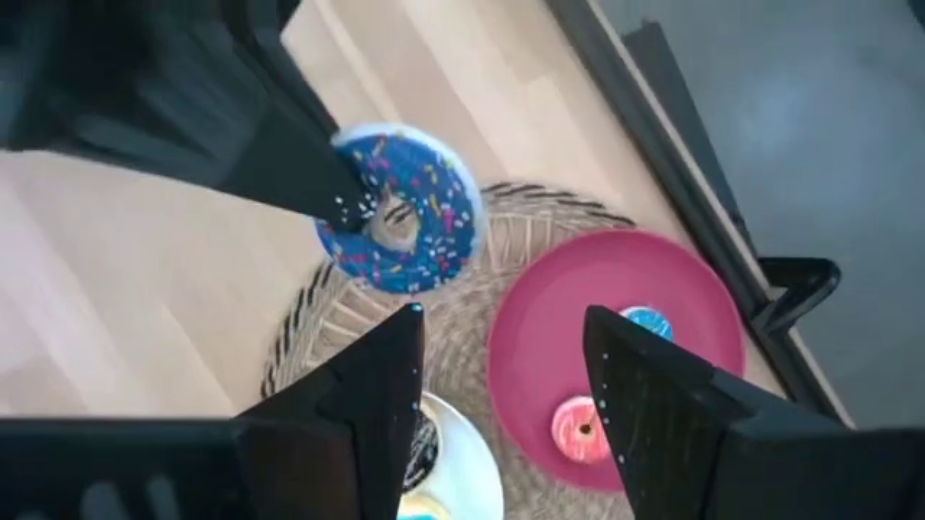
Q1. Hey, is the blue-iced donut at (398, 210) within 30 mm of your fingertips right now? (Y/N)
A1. N.

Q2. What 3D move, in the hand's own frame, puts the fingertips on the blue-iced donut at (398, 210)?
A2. Left by 28 mm, then up by 23 mm, then forward by 31 mm.

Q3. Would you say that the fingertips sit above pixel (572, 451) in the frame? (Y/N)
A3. Y.

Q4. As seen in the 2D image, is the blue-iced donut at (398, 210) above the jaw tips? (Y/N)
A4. Y.

